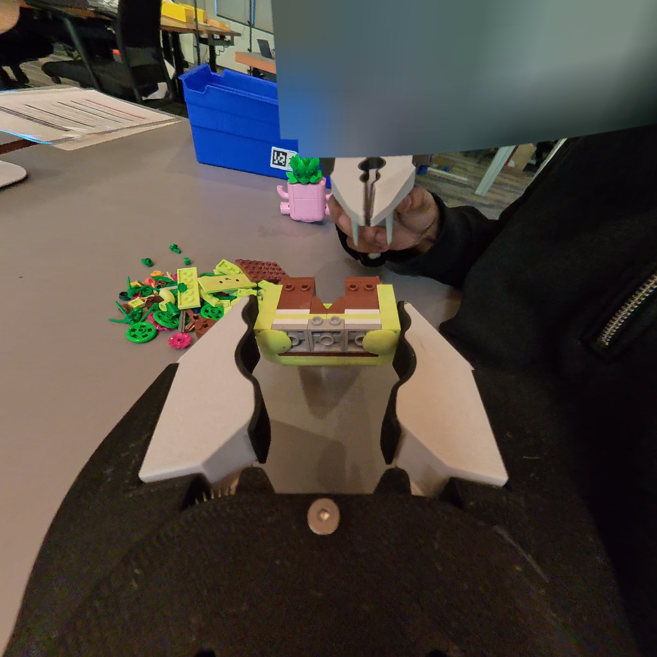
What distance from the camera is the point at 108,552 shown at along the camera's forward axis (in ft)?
0.16

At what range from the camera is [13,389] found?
0.522 feet

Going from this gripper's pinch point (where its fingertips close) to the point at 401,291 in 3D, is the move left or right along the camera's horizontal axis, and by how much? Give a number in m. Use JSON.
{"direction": "right", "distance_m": 0.088}

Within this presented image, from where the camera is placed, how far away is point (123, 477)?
6.0 cm

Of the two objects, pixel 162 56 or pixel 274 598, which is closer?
pixel 274 598

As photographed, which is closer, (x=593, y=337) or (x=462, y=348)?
(x=593, y=337)

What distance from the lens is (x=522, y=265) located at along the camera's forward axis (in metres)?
0.24

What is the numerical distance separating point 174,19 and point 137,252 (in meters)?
4.26

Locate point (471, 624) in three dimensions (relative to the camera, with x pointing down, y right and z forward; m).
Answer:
(0.042, 0.020, 0.039)

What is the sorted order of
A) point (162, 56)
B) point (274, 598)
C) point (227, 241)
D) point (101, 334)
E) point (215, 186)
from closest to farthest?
1. point (274, 598)
2. point (101, 334)
3. point (227, 241)
4. point (215, 186)
5. point (162, 56)

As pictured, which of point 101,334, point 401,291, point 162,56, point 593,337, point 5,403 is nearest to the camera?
point 5,403

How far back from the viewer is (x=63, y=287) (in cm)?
21.6

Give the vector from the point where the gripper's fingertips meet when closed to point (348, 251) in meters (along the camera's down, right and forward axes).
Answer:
(-0.076, 0.024, 0.172)

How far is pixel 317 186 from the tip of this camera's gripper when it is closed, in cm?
25.5

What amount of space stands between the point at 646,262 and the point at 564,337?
6.0cm

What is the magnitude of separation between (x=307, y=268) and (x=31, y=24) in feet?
8.92

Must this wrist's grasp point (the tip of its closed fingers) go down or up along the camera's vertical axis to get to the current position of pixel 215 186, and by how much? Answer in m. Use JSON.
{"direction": "up", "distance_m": 0.192}

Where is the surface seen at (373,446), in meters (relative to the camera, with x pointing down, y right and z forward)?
(0.079, 0.030, 0.186)

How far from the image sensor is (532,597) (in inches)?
1.62

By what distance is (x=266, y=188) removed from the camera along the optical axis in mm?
437

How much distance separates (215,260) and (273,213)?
0.14 meters

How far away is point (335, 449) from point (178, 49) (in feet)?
14.91

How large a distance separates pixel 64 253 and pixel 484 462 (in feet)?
1.10

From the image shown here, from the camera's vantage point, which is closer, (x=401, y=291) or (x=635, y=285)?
(x=635, y=285)

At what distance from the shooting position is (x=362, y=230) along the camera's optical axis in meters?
0.25

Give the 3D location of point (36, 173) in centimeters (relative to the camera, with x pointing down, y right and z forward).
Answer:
(-17.7, -33.3, 31.5)

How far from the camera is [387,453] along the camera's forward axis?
0.271 ft
